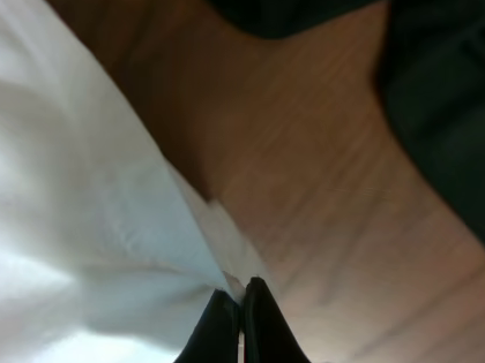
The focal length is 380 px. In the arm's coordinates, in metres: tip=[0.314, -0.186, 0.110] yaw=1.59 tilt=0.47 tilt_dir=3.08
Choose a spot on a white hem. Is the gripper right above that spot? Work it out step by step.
White hem: pixel (209, 243)
Spot straight below the gripper: (232, 240)
Error right in the image ≈ -0.013 m
Error up in the image ≈ -0.001 m
Image right, in the arm's axes = (cos(yaw), sin(yaw)) = (cos(1.59), sin(1.59)) = (-0.019, 1.000)
Image up, in the arm's axes = (-sin(yaw), cos(yaw)) = (-1.000, -0.019)
Move = error right * image right + error up * image up = -0.013 * (-0.019, 1.000) + (-0.001) * (-1.000, -0.019) = (0.001, -0.013) m
Target = tip + move = (0.314, -0.186) + (0.001, -0.013) = (0.315, -0.199) m
Distance to move = sqrt(0.001^2 + (-0.013)^2) = 0.013 m
Lined up (within 0.02 m)? 0.013 < 0.02, so yes
